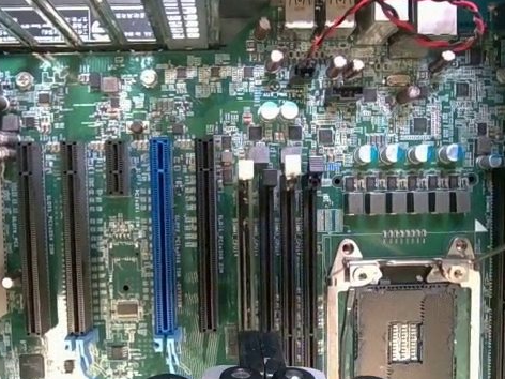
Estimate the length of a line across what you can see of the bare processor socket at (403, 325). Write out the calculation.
Physical span ≈ 7.7 cm
Edge pixels: (328, 327), (481, 324)
Span in pixels = √((481 - 328)² + (327 - 324)²) = 153 px
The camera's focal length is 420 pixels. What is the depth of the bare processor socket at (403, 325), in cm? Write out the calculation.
Depth = focal length · physical span / span in pixels = 420 · 7.7 / 153 = 21.1 cm
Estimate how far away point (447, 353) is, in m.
0.208
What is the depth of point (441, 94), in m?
0.202
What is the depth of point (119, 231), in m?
0.203
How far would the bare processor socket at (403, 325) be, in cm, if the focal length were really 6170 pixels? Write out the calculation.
Depth = focal length · physical span / span in pixels = 6170 · 7.7 / 153 = 310.5 cm
